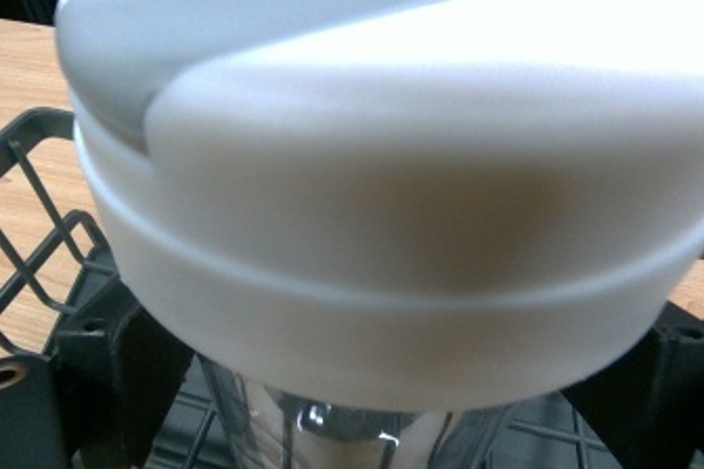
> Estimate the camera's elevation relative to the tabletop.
18.0cm
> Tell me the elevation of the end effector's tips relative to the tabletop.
9.1cm
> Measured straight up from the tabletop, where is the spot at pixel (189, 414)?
1.5cm
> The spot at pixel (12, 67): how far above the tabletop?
0.0cm
